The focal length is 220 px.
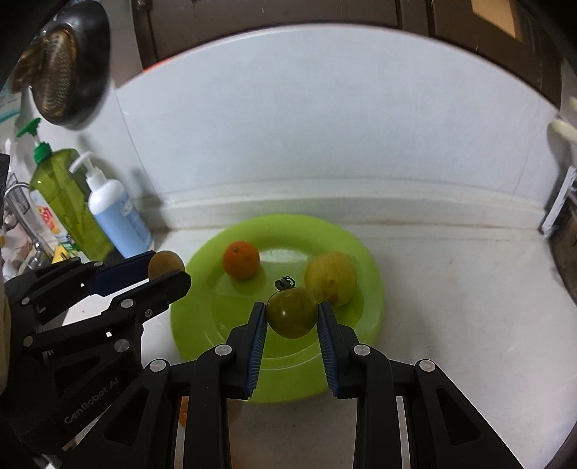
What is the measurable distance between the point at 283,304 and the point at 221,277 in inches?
6.21

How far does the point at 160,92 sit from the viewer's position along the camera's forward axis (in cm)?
18.3

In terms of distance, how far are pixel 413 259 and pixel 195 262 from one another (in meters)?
0.26

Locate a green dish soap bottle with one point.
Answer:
(63, 202)

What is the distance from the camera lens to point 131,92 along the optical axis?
0.571 feet

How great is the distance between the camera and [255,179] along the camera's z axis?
0.28 meters

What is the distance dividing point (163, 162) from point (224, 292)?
0.656 ft

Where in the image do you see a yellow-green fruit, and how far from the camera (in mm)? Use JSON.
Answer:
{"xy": [330, 278], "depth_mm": 180}

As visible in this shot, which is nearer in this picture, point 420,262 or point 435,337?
point 435,337

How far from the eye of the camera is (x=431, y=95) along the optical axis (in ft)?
0.53

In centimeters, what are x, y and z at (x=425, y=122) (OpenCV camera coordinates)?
(15.2, -14.2, 18.9)

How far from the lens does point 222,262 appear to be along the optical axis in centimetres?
25.5

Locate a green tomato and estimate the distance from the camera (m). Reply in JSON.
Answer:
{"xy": [291, 316], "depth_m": 0.108}

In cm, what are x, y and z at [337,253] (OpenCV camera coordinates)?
(4.1, 0.5, 19.6)

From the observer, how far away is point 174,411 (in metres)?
0.05

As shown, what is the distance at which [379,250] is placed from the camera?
0.843ft

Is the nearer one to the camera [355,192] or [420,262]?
[420,262]

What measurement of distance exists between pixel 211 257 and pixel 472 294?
0.32 m

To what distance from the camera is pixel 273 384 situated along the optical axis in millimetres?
156

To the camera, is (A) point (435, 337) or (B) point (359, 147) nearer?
(A) point (435, 337)
